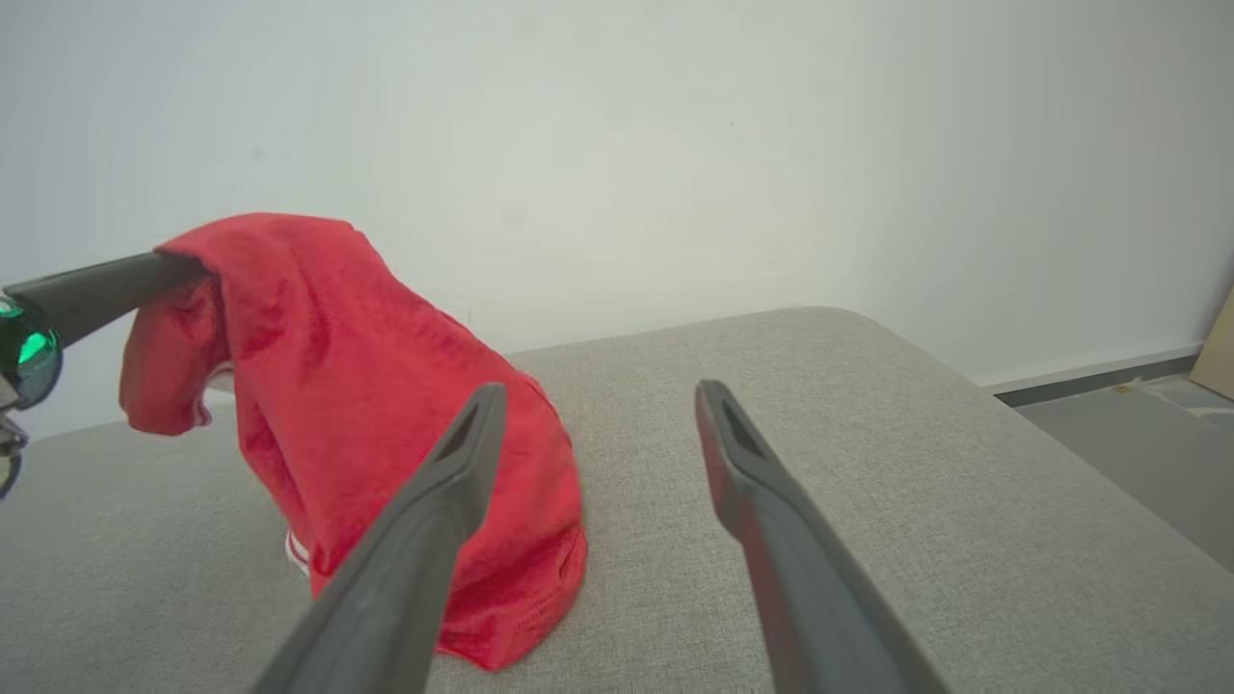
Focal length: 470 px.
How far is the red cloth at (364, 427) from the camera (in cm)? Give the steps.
Real span ~ 13.1 cm
Opposite edges: (287, 520), (454, 321)
Span in the image = sqrt((454 - 287)**2 + (520 - 321)**2) = 260 px
Depth = focal length * real span / span in the image = 470 * 13.1 / 260 = 23.7 cm
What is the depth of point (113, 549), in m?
0.30
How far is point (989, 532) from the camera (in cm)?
25.1
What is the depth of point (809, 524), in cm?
7.0
